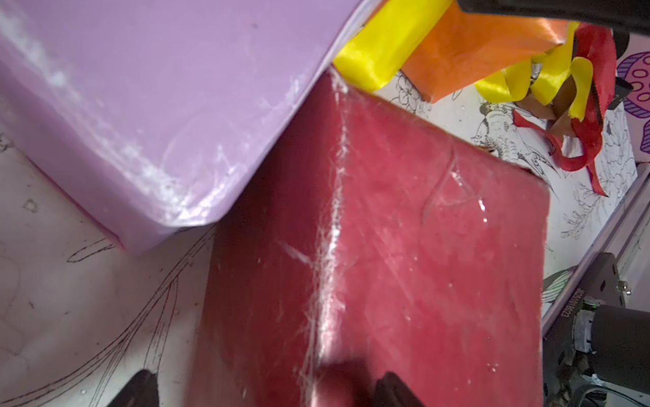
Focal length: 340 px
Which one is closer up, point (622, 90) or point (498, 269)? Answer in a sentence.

I'd say point (498, 269).

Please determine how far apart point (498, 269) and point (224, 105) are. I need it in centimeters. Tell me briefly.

About 12 cm apart.

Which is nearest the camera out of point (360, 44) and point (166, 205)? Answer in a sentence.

It looks like point (166, 205) is nearer.

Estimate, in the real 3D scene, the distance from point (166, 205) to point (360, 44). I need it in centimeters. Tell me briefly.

Roughly 8 cm in a straight line.

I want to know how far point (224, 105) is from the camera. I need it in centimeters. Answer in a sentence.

The depth is 7 cm.

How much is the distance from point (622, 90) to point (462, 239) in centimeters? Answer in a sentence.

I get 38 cm.

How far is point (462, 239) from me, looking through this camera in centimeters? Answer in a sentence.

The camera is 13 cm from point (462, 239).

